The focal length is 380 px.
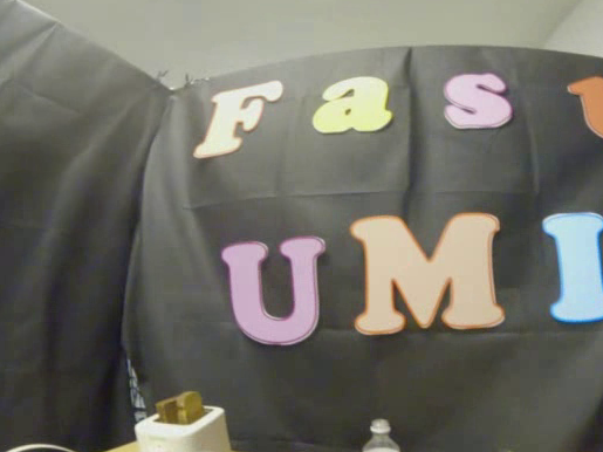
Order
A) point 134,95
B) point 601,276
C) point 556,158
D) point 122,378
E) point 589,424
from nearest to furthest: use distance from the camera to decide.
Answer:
point 589,424, point 601,276, point 556,158, point 122,378, point 134,95

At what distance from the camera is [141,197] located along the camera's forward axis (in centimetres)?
123.9

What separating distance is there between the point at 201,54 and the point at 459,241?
133.2 centimetres

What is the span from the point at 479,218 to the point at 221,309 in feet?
2.40

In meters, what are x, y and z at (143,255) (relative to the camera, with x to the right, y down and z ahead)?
(-0.508, 0.078, 1.151)

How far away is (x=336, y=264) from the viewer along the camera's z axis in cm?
94.5

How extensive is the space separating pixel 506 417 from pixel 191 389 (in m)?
0.86

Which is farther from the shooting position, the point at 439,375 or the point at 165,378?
the point at 165,378

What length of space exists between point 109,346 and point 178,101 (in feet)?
3.20

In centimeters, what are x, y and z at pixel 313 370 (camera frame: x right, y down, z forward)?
(1.6, 40.6, 89.3)

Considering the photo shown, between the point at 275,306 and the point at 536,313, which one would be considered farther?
the point at 275,306

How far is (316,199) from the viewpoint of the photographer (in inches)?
40.20

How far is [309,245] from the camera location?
987mm

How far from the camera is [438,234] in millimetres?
871

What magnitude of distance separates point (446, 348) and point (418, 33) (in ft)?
3.93

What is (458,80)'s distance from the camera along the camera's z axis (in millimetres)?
1012

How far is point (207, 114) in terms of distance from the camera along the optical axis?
1282 millimetres

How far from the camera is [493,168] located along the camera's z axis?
87.8 centimetres

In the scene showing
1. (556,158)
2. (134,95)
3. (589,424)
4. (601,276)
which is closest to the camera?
(589,424)

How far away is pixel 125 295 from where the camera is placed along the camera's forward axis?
3.652ft

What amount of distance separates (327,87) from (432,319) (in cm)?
85.7

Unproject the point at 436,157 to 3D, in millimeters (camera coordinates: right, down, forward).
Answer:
(333, -215, 945)

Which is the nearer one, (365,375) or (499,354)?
(499,354)
